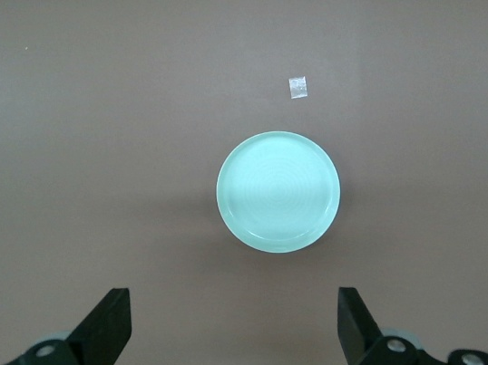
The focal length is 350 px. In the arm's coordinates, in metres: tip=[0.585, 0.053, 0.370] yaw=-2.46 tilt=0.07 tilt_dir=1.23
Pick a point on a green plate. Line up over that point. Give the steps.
Green plate: pixel (278, 187)
Where the gripper would land: (264, 174)
Error right in the image ≈ 0.022 m
Error up in the image ≈ -0.019 m
Image right, in the arm's axes = (cos(yaw), sin(yaw)) = (cos(-2.46), sin(-2.46)) = (-0.777, -0.630)
Image up, in the arm's axes = (-sin(yaw), cos(yaw)) = (0.630, -0.777)
Move = error right × image right + error up × image up = 0.022 × (-0.777, -0.630) + (-0.019) × (0.630, -0.777) = (-0.029, 0.001) m
Target = tip + move = (0.585, 0.053) + (-0.029, 0.001) = (0.556, 0.054) m
Length of the move = √((-0.029)² + 0.001²) = 0.029 m
Lined up before the move (within 0.02 m)? 0.029 ≥ 0.02, so no
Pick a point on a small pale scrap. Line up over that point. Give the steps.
Small pale scrap: pixel (297, 82)
Where the gripper would land: (264, 174)
Error right in the image ≈ 0.050 m
Error up in the image ≈ 0.136 m
Image right, in the arm's axes = (cos(yaw), sin(yaw)) = (cos(-2.46), sin(-2.46)) = (-0.777, -0.630)
Image up, in the arm's axes = (-sin(yaw), cos(yaw)) = (0.630, -0.777)
Move = error right × image right + error up × image up = 0.050 × (-0.777, -0.630) + 0.136 × (0.630, -0.777) = (0.047, -0.137) m
Target = tip + move = (0.585, 0.053) + (0.047, -0.137) = (0.632, -0.084) m
Length of the move = √(0.047² + (-0.137)²) = 0.145 m
Lined up before the move (within 0.02 m)? 0.145 ≥ 0.02, so no
